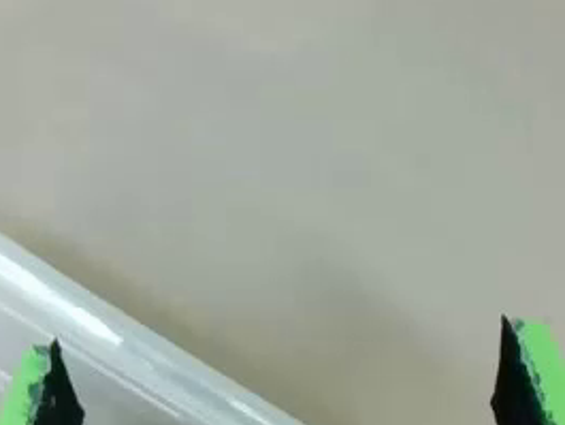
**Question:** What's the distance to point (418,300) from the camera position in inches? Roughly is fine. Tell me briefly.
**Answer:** 10 inches from the camera.

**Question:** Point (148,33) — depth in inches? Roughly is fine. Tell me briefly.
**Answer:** About 10 inches.

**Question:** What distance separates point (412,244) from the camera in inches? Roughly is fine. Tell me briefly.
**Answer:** Approximately 10 inches.

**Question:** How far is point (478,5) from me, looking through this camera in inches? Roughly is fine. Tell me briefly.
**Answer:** It's roughly 10 inches from the lens.

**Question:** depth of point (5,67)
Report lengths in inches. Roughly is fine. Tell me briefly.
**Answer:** 9 inches.

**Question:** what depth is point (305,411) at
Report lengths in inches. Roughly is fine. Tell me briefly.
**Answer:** It's roughly 10 inches from the lens.

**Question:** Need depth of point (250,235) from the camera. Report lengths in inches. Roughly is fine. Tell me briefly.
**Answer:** Roughly 10 inches.

